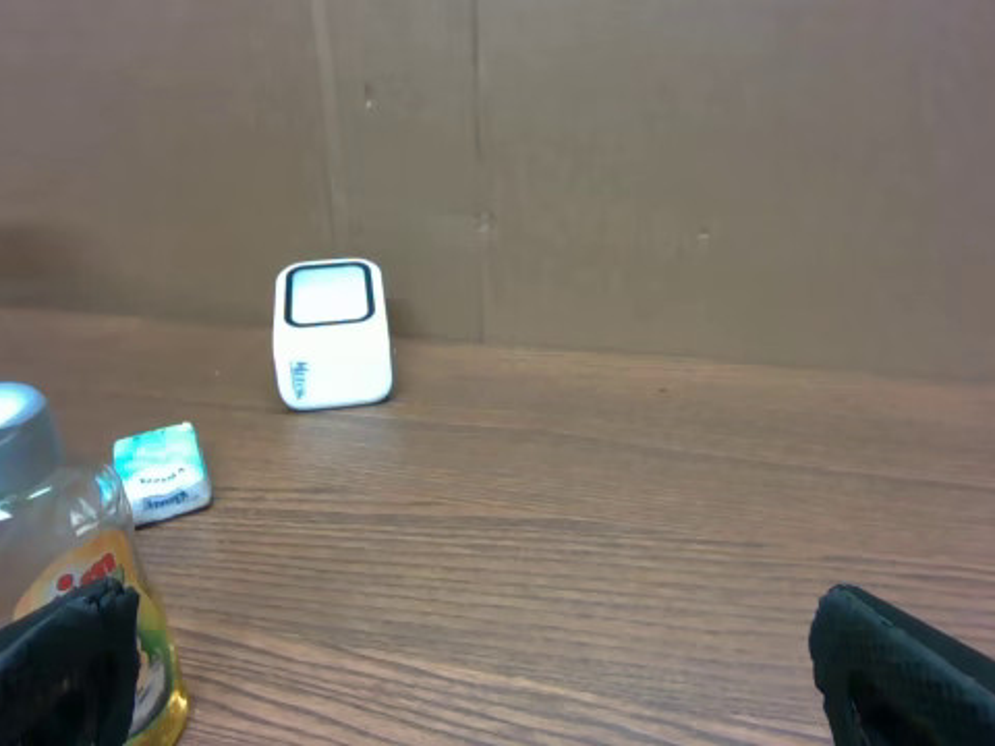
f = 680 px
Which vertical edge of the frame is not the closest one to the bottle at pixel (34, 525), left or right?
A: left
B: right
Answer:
B
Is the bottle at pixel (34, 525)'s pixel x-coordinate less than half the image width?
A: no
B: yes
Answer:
B
